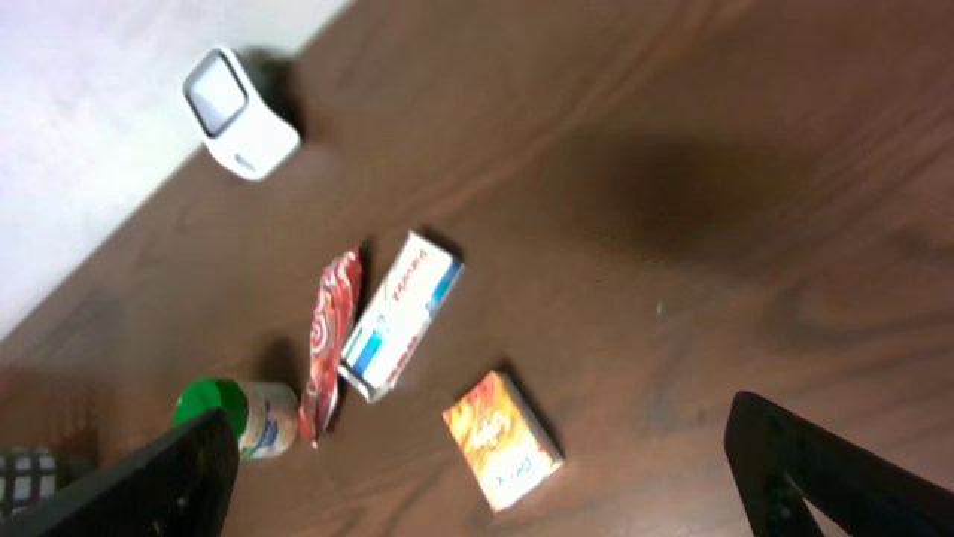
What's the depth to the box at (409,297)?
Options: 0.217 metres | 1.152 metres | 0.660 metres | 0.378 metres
0.378 metres
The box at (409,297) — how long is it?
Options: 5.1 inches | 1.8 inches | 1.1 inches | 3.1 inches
5.1 inches
